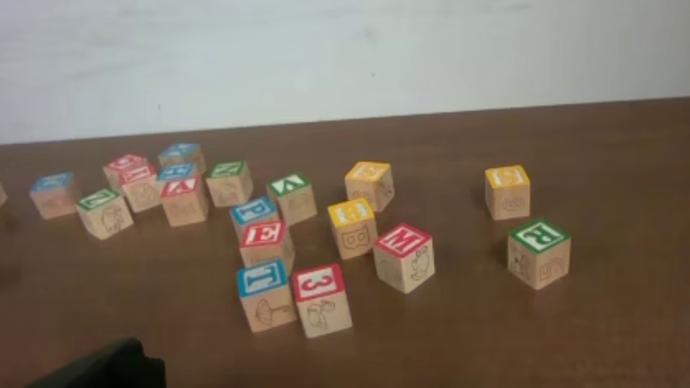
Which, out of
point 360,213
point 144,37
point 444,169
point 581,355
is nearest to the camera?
point 581,355

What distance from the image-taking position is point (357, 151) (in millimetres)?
563

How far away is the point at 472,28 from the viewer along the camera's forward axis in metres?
0.557

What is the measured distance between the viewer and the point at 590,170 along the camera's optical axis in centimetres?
45.7

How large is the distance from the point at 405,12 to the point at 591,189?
0.890 feet

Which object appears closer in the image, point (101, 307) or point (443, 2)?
point (101, 307)

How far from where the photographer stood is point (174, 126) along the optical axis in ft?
2.248

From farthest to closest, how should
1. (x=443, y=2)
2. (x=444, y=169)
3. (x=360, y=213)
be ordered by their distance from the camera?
(x=443, y=2) → (x=444, y=169) → (x=360, y=213)

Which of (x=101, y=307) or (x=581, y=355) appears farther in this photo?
(x=101, y=307)

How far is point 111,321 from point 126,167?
0.188 meters

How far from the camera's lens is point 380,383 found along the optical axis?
0.303m

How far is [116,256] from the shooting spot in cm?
46.4

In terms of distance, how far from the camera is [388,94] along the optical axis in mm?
616

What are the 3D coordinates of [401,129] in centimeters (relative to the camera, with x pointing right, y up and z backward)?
(6.5, 7.2, -59.1)

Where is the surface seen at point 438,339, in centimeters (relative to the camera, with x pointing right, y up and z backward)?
(5.7, -8.8, -32.3)

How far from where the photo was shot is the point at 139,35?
62.8 centimetres

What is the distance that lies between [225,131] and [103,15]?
0.180 metres

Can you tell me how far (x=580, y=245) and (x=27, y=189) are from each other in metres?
0.554

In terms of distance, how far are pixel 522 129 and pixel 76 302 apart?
0.428 meters

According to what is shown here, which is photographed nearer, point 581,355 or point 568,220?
point 581,355

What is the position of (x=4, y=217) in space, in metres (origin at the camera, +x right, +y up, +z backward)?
(-0.323, -0.021, -0.556)

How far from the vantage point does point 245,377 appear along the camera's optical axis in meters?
0.328

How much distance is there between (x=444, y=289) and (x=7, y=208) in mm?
455
